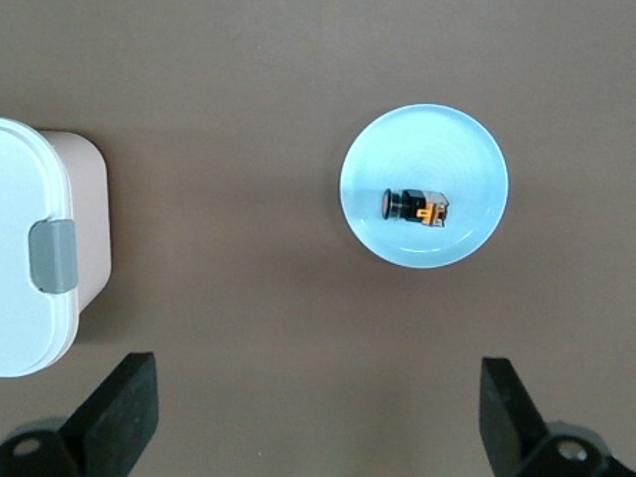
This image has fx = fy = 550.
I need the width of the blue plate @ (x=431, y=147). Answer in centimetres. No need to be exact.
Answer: Around 19 cm, I'd say.
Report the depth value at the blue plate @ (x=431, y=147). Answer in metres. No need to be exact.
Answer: Looks like 0.62 m.
